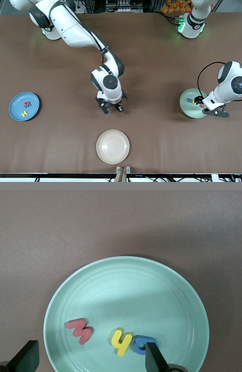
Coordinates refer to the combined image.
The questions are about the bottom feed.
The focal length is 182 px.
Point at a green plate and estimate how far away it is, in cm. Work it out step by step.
Pixel: (163, 294)
Edges: (43, 324), (208, 324)
Span in pixels = 208 - 43 = 165 px
Real span ~ 19.5 cm
Depth = focal length * real span / span in pixels = 182 * 19.5 / 165 = 21.5 cm
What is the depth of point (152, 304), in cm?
23.2
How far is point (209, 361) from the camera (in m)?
0.247
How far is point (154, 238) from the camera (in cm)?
22.3
